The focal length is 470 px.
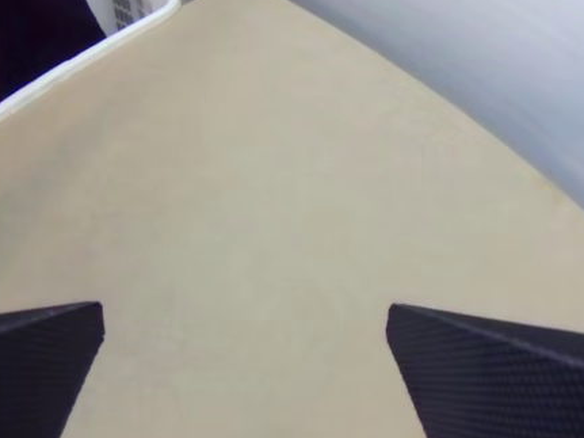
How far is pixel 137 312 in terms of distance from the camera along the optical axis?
1.390 ft

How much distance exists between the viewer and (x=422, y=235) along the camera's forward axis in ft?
1.518

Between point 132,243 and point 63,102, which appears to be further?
point 63,102

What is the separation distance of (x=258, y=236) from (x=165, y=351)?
146 mm

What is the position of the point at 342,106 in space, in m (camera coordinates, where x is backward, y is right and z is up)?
(-0.556, 0.062, 0.136)

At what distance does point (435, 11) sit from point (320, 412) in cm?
57.1

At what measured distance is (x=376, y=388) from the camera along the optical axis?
15.17 inches

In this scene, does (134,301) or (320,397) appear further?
(134,301)

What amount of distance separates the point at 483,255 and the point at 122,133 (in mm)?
440

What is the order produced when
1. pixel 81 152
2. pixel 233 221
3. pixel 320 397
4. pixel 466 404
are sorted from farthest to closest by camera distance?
pixel 81 152, pixel 233 221, pixel 320 397, pixel 466 404

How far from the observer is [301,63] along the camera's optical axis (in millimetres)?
600

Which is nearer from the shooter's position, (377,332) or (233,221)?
(377,332)

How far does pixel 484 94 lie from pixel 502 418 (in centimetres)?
67.6

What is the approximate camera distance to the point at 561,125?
0.565 m

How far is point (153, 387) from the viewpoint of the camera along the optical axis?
1.266 feet

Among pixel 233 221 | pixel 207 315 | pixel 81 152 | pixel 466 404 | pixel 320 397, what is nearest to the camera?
pixel 466 404

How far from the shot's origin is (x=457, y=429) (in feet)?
0.260

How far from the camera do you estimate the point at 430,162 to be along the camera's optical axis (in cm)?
51.1

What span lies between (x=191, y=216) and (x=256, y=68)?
237 millimetres

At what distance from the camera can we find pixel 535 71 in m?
0.552

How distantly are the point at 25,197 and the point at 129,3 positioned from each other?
0.511 metres

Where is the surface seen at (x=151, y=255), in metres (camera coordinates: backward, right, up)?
(-0.455, -0.142, -0.038)

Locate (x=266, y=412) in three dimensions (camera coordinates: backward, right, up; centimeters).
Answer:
(-37.6, -2.0, -16.7)
